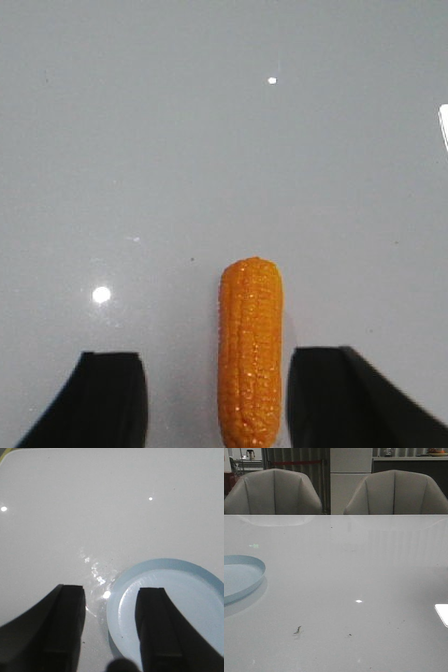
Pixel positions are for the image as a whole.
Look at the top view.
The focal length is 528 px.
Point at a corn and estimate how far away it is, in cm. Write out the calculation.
Position in the image: (250, 360)
Edges: (218, 362), (281, 363)
Apparent size = sqrt((281 - 218)^2 + (363 - 362)^2) = 63 px
Actual size: about 3.9 cm
Distance = focal length * actual size / apparent size = 528 * 3.9 / 63 = 32.7 cm
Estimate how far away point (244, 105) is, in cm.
51.5
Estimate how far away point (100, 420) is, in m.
0.09
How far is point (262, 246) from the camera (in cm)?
41.8
